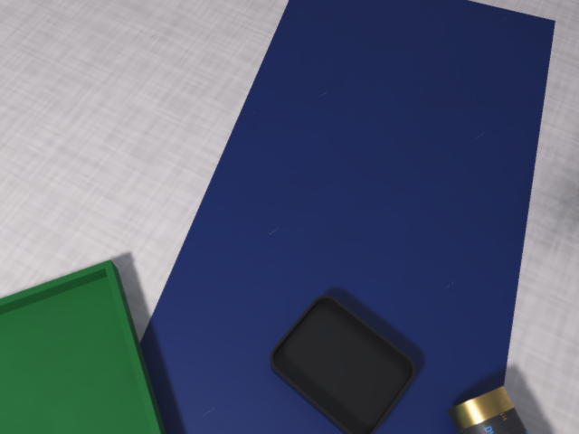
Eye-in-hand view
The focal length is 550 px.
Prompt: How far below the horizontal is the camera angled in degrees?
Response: 65

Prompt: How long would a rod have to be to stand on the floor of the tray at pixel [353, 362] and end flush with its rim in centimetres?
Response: 1.6

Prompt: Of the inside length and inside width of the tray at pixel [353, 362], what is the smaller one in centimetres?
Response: 6.8

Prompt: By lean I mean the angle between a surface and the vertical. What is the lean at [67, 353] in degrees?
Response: 90

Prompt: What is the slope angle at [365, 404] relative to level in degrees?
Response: 0

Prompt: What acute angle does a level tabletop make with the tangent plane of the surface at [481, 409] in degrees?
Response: 17

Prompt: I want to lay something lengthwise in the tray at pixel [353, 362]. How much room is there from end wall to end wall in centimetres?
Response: 8.9

